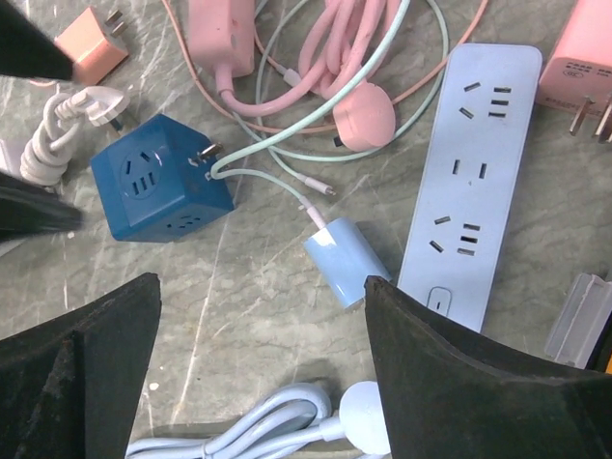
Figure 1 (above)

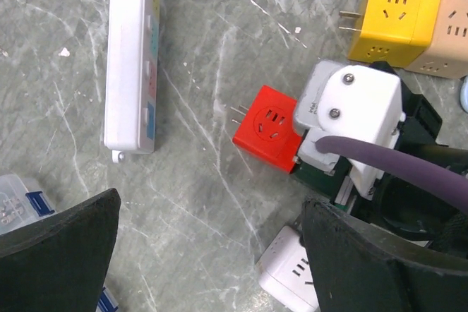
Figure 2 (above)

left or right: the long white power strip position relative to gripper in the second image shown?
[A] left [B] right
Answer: A
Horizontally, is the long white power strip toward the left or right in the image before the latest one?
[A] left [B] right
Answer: B
